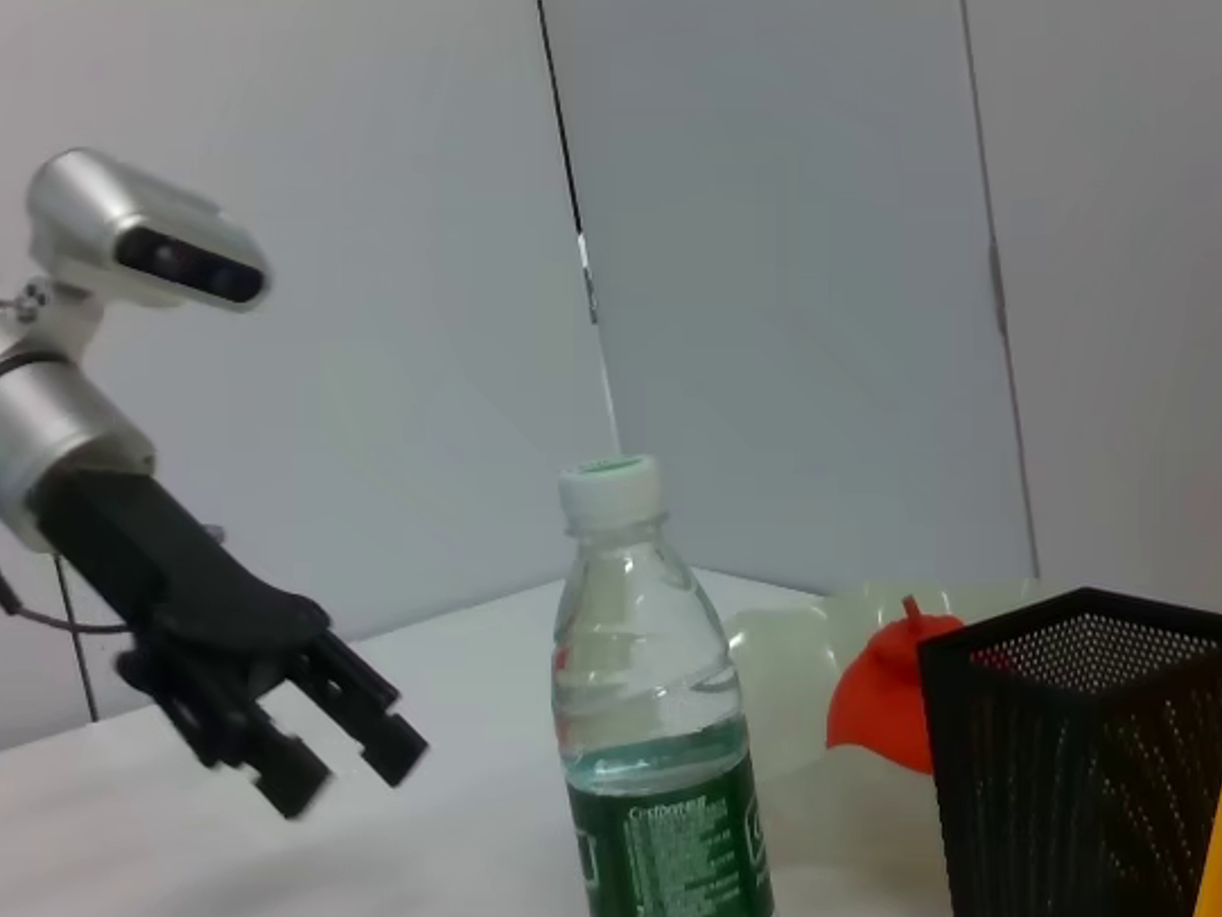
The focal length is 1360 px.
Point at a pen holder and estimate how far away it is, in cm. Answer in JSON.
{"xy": [1085, 708], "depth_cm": 35.7}
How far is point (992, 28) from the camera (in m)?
0.66
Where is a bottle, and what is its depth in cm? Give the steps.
Location: (647, 687)
Opposite edges: (556, 730), (739, 700)
Span in the image = √((739 - 556)² + (730 - 700)²) = 185 px
Physical span ≈ 5.7 cm
Distance = focal length · physical span / span in the image = 1360 · 5.7 / 185 = 41.9 cm
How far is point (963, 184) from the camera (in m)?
0.69
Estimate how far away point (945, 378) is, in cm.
73.9
